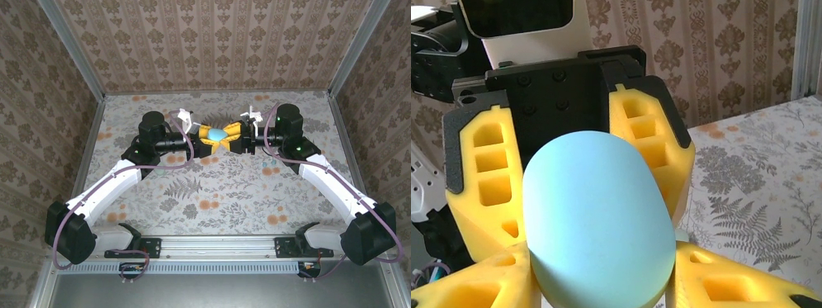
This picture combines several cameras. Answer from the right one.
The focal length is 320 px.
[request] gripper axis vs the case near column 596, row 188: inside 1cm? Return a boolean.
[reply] False
